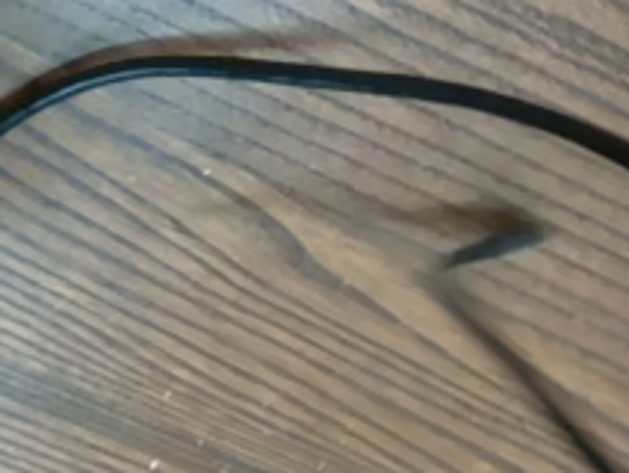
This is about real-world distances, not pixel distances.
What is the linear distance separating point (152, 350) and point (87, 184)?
0.051 meters

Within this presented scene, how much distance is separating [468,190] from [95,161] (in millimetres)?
106

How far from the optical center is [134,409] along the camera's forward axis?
26.0 centimetres

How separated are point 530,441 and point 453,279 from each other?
0.072m

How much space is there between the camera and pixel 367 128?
256 mm

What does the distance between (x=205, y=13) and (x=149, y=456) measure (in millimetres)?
124

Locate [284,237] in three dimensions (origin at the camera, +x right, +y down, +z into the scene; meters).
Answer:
(-0.009, 0.000, 0.258)

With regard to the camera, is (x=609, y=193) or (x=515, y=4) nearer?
(x=515, y=4)

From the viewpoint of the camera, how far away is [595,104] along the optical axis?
0.282 metres

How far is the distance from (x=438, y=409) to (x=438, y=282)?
0.044 m

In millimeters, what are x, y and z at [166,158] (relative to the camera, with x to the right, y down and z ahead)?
(-37, -19, 236)

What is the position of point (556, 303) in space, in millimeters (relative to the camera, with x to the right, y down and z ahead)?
(72, 20, 305)

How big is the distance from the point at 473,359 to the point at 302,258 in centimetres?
7.1

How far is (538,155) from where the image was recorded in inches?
11.07

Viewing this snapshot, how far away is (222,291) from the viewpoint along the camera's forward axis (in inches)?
10.10

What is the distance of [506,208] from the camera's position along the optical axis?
28.3cm

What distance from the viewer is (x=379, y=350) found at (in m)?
0.285

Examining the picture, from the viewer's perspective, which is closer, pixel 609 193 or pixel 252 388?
pixel 252 388

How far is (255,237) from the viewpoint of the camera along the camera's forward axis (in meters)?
0.255

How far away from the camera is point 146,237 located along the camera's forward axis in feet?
0.794
